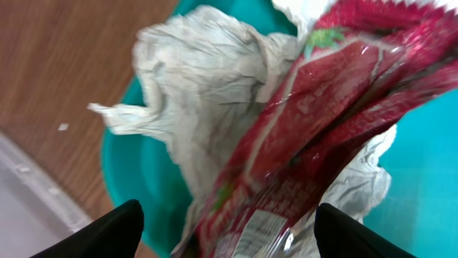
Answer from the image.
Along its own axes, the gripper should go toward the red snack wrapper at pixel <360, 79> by four centimetres right and six centimetres up.
